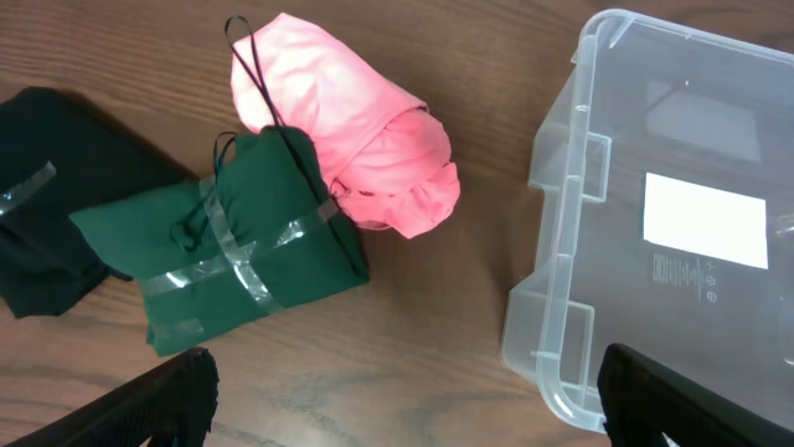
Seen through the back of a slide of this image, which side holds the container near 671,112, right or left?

left

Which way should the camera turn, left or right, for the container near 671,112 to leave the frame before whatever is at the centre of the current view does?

left

